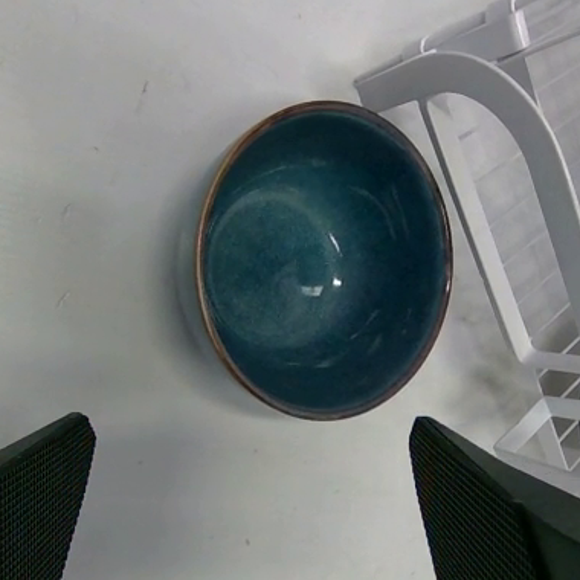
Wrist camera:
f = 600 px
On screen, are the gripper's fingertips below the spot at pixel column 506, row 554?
No.
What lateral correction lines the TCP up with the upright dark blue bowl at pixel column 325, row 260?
1.3in right.
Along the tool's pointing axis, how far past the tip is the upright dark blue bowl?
Approximately 6.8in.
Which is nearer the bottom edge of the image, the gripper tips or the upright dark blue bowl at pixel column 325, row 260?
The gripper tips.
